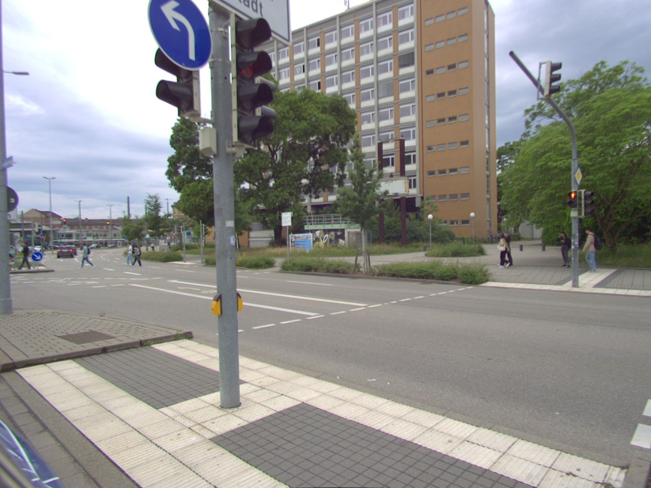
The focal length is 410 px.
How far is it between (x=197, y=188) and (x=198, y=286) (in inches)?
1080

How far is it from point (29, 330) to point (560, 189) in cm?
1822

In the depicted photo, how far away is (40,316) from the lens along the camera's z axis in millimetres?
8969

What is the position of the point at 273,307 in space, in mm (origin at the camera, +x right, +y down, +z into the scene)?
(-1360, 1623, 10674)

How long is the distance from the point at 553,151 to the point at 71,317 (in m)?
19.9

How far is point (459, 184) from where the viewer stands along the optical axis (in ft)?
187

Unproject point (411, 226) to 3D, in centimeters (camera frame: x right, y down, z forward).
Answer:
(909, -181, 4264)

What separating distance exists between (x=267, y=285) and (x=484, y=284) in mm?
8776

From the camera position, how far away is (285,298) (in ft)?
41.5

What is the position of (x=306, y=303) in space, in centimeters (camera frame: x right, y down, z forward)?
(-52, 163, 1158)

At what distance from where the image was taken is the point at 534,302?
1084 centimetres

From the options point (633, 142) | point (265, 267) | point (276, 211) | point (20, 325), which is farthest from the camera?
point (276, 211)

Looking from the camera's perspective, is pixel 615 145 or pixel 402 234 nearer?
pixel 615 145

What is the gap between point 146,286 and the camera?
17895 millimetres

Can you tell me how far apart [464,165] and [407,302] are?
164ft

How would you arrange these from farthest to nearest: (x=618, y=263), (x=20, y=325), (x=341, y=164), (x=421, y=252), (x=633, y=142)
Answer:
(x=341, y=164), (x=421, y=252), (x=618, y=263), (x=633, y=142), (x=20, y=325)

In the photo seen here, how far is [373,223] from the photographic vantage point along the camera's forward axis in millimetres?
18767

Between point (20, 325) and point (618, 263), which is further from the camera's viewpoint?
point (618, 263)

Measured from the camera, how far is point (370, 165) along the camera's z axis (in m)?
18.8

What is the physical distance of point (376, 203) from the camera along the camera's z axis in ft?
62.5

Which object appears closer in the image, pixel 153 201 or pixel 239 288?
pixel 239 288

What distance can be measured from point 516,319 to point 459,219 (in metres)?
50.9

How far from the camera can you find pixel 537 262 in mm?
22130
